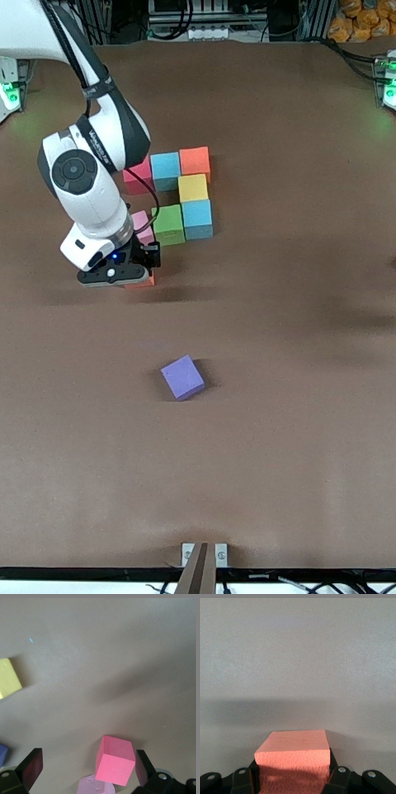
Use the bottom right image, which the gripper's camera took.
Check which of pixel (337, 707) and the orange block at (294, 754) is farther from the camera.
pixel (337, 707)

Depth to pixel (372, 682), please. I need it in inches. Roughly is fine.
approx. 7 inches

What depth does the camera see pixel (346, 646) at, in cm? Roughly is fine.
approx. 17 centimetres

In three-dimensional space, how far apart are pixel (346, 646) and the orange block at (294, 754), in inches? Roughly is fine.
approx. 5 inches

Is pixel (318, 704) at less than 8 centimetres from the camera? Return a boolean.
false

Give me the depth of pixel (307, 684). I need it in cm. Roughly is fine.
approx. 18 centimetres

